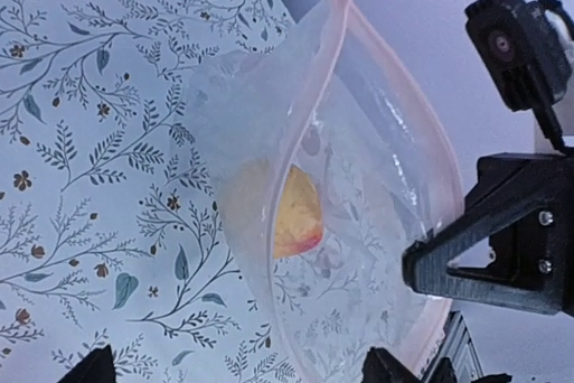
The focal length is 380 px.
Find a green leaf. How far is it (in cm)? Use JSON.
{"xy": [125, 285], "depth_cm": 30.5}
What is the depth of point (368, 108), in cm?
12.3
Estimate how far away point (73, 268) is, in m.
0.284
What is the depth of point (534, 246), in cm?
12.7
